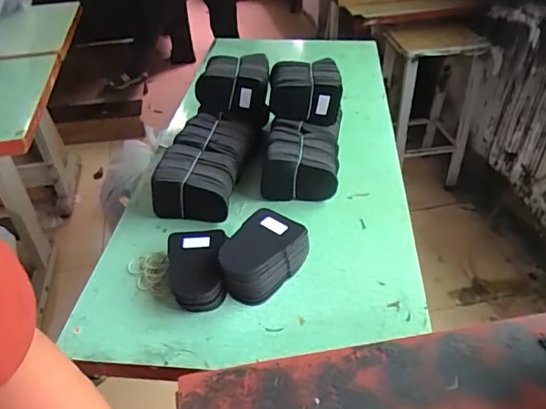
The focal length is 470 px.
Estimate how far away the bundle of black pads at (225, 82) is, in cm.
98.8
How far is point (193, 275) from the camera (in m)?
0.703
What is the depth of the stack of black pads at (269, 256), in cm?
73.0
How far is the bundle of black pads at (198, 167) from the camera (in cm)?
90.7
